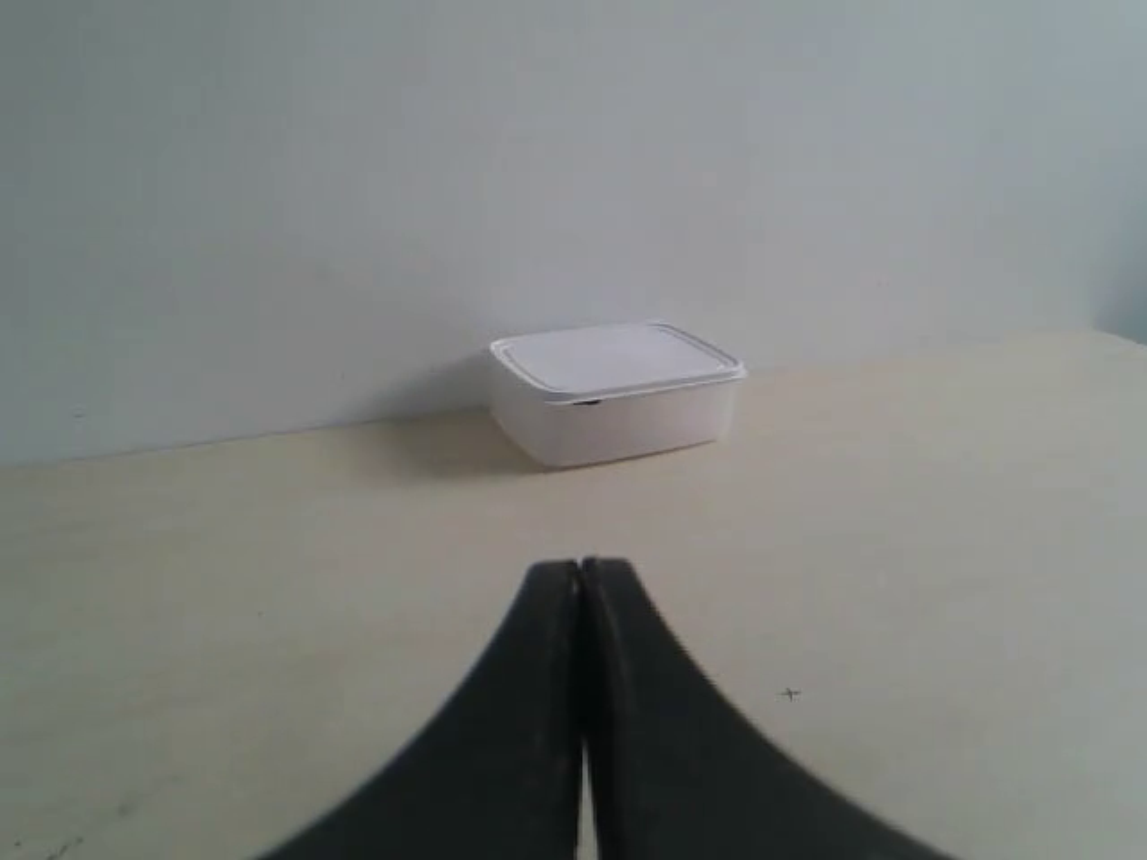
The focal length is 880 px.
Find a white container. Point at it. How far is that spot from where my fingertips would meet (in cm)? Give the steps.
Where the fingertips would meet: pixel (582, 624), depth ~ 12.0 cm
White container: pixel (603, 393), depth ~ 62.9 cm
Forward = object depth - fingertip depth = 62.9 - 12.0 = 50.9 cm
Right of the fingertips ~ 2.2 cm
Down from the fingertips ~ -2.9 cm
Total distance = sqrt(forward**2 + right**2 + down**2) = sqrt(50.9**2 + 2.2**2 + (-2.9)**2) = 51.0 cm
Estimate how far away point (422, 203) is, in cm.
64.1
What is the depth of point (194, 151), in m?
0.568
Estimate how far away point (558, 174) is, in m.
0.673
